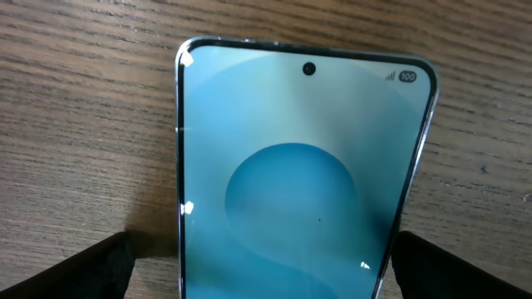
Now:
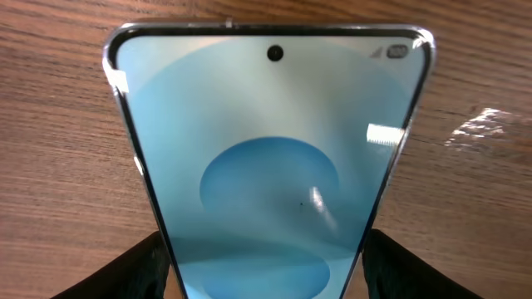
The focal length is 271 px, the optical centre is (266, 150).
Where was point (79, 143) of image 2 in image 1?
[121, 189]
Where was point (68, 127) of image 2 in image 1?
[111, 172]
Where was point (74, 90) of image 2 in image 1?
[123, 134]
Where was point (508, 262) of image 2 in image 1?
out of view
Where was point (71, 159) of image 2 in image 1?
[109, 206]
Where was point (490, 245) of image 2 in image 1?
out of view
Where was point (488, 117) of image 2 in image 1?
out of view
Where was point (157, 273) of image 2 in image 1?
on the gripper
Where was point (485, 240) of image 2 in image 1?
out of view
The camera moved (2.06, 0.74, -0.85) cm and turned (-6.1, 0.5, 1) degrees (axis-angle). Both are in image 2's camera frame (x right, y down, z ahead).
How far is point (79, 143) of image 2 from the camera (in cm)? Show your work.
In image 1: (121, 189)
Lens distortion: small
Without the rotation = (121, 189) rotated by (6.1, -0.5, -1) degrees = (120, 163)
Disparity in x = 120 - 79 = 41 px
Pixels from centre = 120 - 266 = -146 px
Depth = (focal length * move right - pixels from centre * move ahead) / disparity = (271 * 2.06 - (-146) * (-0.85)) / 41 = (558.26 - 124.1) / 41 = 434.16 / 41 = 10.6 cm
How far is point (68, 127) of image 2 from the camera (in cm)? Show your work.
In image 1: (111, 172)
Lens distortion: small
Without the rotation = (111, 172) rotated by (6.1, -0.5, -1) degrees = (109, 146)
Disparity in x = 109 - 68 = 41 px
Pixels from centre = 109 - 266 = -157 px
Depth = (focal length * move right - pixels from centre * move ahead) / disparity = (271 * 2.06 - (-157) * (-0.85)) / 41 = (558.26 - 133.45) / 41 = 424.81 / 41 = 10.4 cm
